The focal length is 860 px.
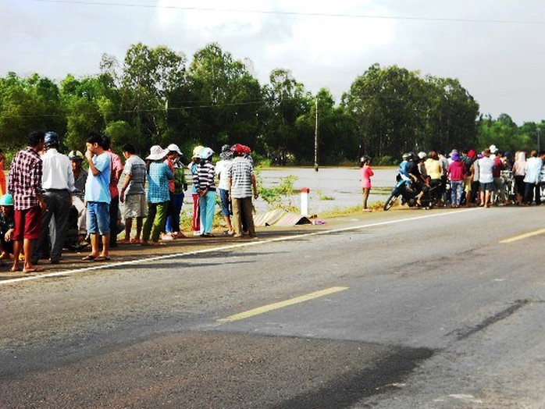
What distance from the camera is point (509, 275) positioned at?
11039 mm

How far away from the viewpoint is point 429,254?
13.4m

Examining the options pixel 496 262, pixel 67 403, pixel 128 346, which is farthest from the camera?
pixel 496 262

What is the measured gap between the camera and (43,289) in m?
10.2

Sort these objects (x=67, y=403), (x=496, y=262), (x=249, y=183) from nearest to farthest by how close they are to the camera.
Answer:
(x=67, y=403) → (x=496, y=262) → (x=249, y=183)

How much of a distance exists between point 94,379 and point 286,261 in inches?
280

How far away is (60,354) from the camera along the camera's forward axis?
22.0 feet

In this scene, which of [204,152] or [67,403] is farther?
[204,152]

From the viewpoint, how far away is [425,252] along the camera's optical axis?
1377 cm

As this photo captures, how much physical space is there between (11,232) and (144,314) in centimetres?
510

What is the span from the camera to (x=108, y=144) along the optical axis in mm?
13328

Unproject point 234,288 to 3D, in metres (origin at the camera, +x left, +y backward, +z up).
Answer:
(0.44, -10.09, -0.98)

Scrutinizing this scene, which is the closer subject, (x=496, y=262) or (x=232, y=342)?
(x=232, y=342)

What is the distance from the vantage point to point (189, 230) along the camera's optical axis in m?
20.1

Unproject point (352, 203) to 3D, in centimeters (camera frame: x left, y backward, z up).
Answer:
(-317, -3422, 5)

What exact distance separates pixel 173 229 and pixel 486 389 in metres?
12.1

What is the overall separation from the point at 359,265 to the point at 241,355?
571 cm

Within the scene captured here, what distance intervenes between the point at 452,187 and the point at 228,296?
18.6 metres

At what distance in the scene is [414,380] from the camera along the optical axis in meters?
5.98

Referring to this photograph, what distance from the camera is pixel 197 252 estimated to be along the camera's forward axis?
47.0ft

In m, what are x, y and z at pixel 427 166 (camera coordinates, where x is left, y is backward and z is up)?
(-4.85, -26.97, 1.18)

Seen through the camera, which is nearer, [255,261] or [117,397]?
[117,397]

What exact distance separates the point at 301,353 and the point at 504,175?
24.6 metres
